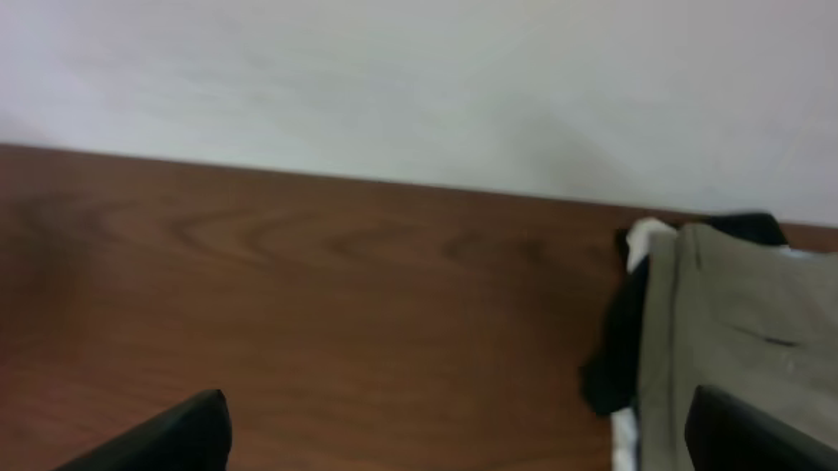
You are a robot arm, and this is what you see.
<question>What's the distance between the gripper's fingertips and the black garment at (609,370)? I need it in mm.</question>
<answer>Around 393 mm.</answer>
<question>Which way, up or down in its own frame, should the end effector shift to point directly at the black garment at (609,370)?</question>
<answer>Down.</answer>
